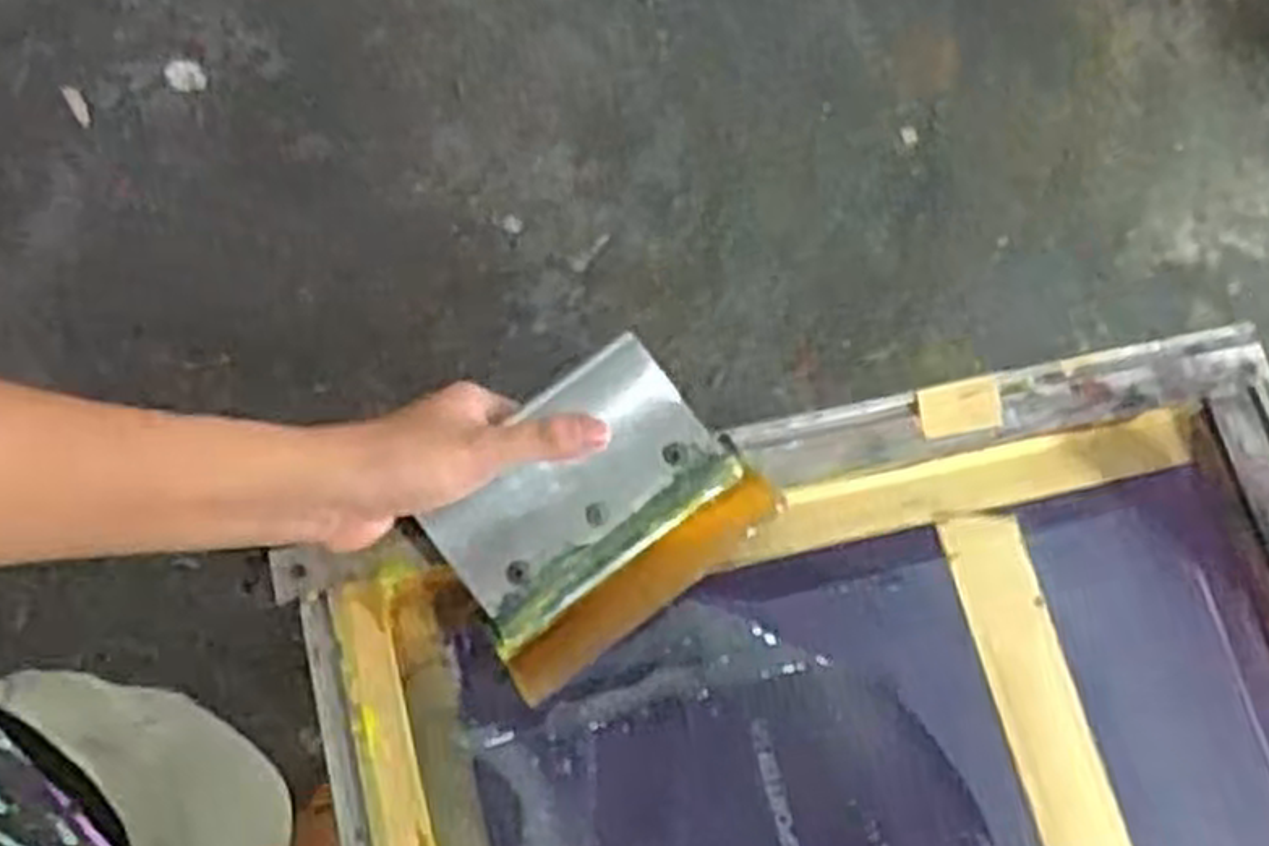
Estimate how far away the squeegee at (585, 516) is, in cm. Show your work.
Opposite edges: (497, 658), (741, 456)
Real size ≈ 15.7 cm
Size in pixels = √((741 - 497)² + (658 - 456)²) = 317 px
Focal length ≈ 1230 px
Depth = focal length · real size / size in pixels = 1230 · 15.7 / 317 = 60.9 cm
